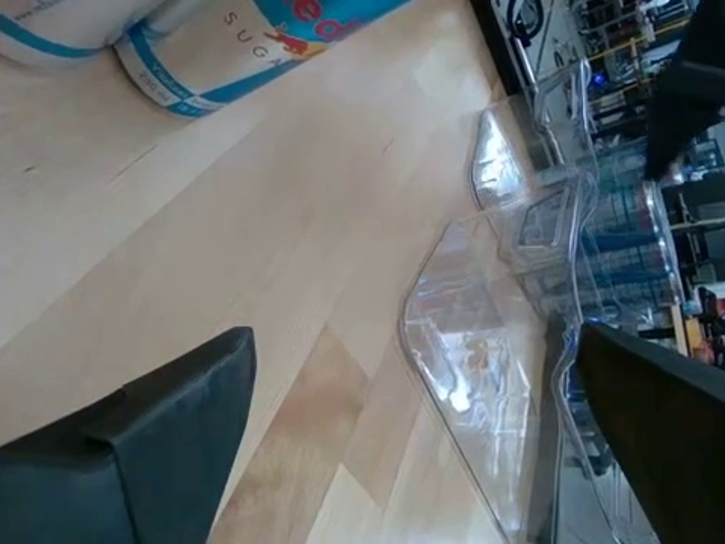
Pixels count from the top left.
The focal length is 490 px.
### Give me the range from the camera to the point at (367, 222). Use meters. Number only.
0.296

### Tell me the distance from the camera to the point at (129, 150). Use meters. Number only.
0.177

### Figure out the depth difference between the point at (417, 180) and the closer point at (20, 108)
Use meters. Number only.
0.211

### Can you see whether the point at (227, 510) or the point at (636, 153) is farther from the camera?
point at (636, 153)

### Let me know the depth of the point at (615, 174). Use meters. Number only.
0.459

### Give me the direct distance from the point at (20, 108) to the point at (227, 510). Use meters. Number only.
0.152

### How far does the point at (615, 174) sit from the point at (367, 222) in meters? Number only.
0.292

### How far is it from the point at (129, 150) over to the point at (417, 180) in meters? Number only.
0.223

